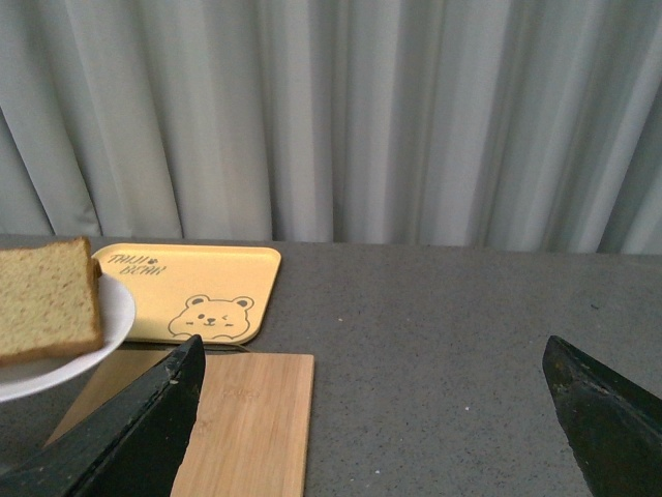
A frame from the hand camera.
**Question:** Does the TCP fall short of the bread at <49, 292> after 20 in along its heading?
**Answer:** No

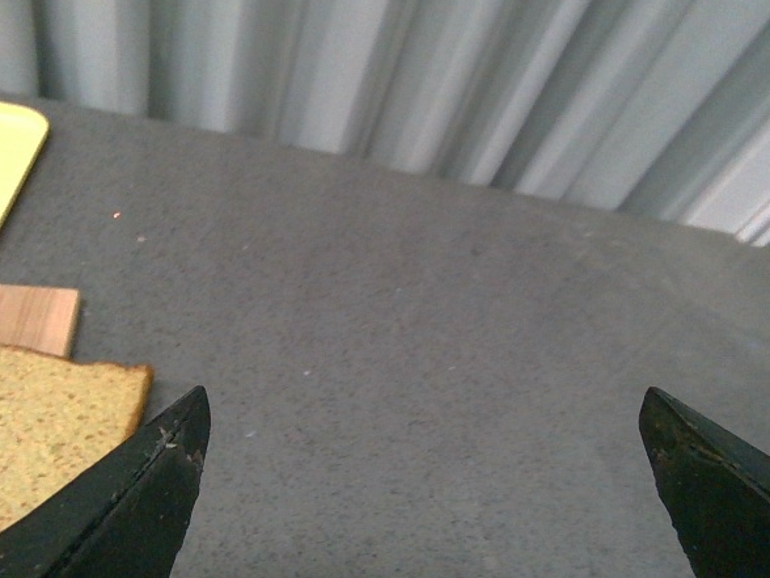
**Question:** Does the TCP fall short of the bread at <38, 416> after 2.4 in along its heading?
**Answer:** Yes

